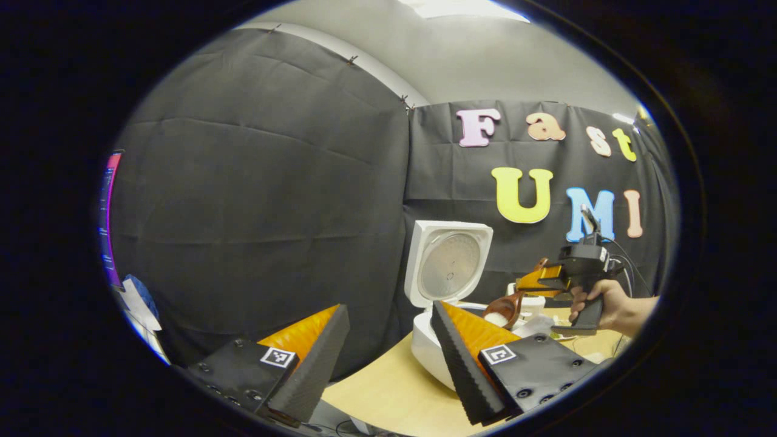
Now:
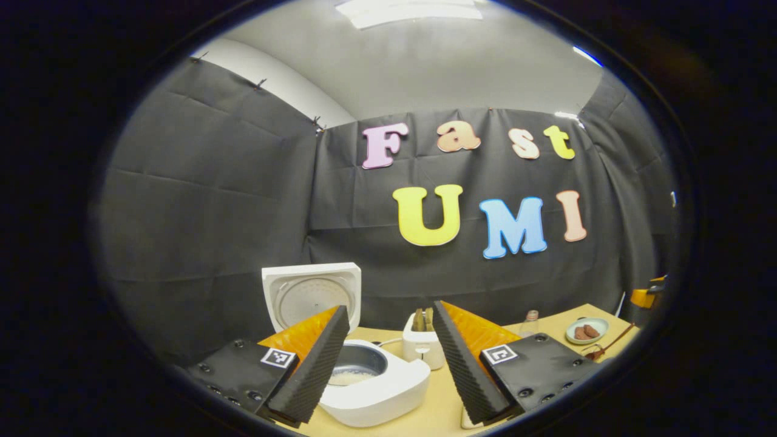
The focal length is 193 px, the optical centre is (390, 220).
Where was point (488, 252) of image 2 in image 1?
[570, 236]
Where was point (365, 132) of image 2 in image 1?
[459, 113]
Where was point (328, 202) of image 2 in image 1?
[426, 175]
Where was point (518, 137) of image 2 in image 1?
[594, 135]
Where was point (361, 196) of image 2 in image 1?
[461, 172]
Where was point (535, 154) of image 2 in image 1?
[608, 152]
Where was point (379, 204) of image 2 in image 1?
[477, 180]
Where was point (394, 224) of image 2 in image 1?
[492, 200]
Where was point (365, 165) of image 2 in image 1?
[462, 143]
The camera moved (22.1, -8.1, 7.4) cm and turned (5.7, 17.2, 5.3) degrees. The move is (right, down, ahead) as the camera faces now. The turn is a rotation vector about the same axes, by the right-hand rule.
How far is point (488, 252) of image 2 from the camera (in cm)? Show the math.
Match in image 1: (570, 236)
Lens distortion: too large to triangulate
Estimated depth ≈ 84.1 cm
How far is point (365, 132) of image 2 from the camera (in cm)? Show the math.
Match in image 1: (459, 113)
Lens distortion: too large to triangulate
Estimated depth ≈ 120.4 cm
